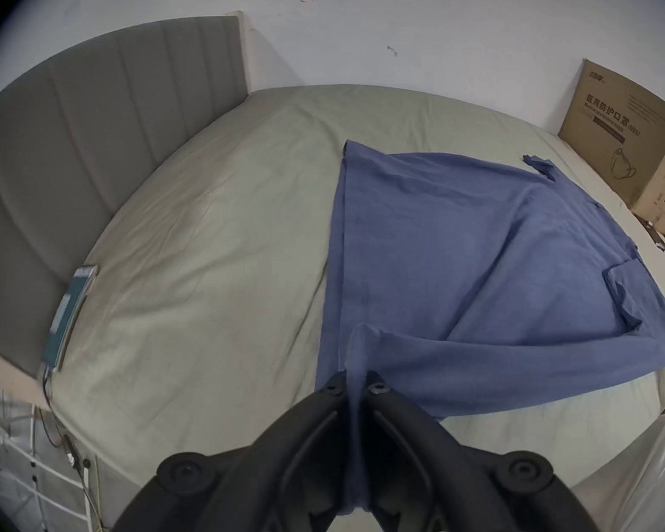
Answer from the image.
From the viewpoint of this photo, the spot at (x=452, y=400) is 5.8 inches away.
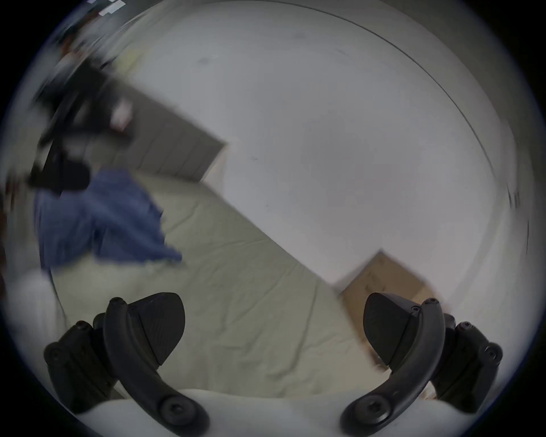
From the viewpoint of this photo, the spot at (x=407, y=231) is 41.0 inches away.
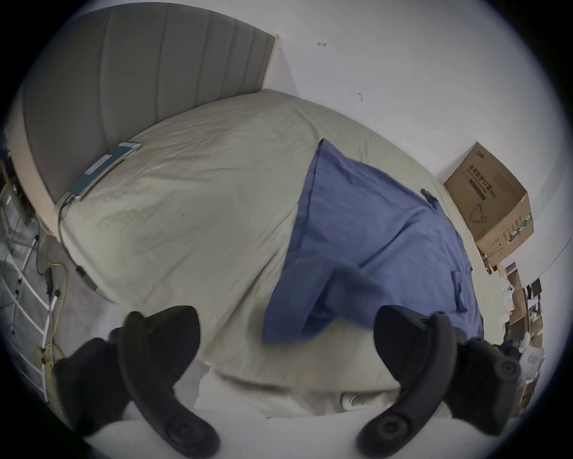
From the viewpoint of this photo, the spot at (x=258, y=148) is 12.5 inches away.
